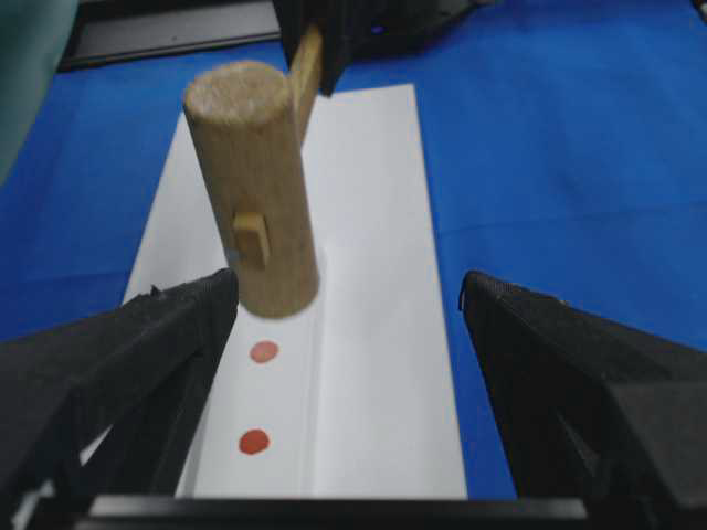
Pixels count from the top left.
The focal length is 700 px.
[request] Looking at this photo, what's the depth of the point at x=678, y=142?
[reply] 0.529 metres.
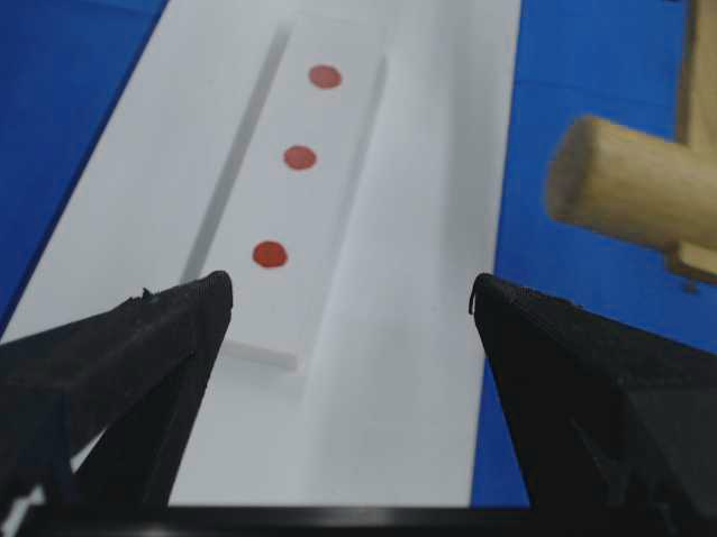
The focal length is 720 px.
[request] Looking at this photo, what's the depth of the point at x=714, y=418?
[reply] 0.089 metres.
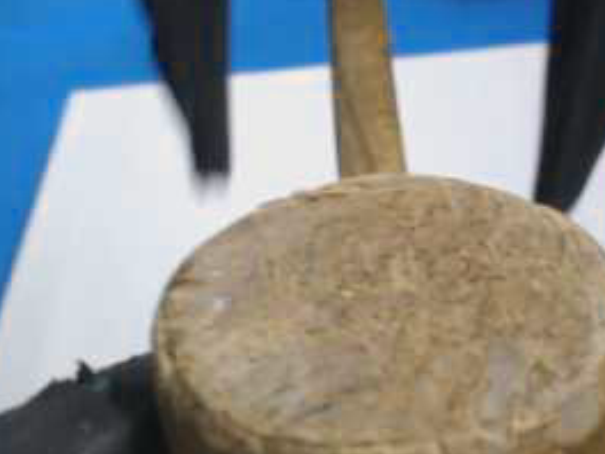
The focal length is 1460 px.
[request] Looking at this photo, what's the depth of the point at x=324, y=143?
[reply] 0.557 metres.
